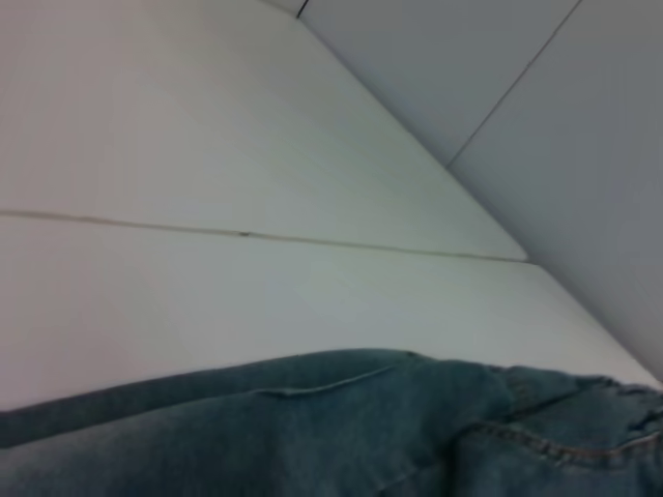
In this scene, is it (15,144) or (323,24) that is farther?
(323,24)

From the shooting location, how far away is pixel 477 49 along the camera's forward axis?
2.863ft

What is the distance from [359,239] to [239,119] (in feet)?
0.53

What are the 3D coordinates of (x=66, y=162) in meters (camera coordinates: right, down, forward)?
(-0.148, -0.052, 0.367)

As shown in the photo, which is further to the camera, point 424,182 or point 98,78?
point 424,182

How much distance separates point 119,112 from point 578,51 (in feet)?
1.92

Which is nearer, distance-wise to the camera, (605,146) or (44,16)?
(44,16)

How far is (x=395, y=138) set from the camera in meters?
0.84

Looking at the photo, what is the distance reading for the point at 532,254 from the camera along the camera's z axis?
31.74 inches

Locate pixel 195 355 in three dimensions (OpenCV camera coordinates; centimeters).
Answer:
(-6.2, 5.0, 30.4)

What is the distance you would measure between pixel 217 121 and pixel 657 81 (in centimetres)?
51.3

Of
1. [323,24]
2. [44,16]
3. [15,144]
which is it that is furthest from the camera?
[323,24]

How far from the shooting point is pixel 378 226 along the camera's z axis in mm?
567

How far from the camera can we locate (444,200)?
74.7 cm

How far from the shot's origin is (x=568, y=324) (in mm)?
658

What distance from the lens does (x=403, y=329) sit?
44.4cm

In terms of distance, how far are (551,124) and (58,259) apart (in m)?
0.67

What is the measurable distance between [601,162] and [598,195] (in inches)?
1.57

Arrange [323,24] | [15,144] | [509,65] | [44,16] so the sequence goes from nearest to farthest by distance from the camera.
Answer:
[15,144] → [44,16] → [509,65] → [323,24]

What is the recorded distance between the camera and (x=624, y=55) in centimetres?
75.0

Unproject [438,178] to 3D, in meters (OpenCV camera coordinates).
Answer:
(0.146, -0.093, 0.805)

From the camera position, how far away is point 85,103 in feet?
1.42

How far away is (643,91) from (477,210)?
9.01 inches
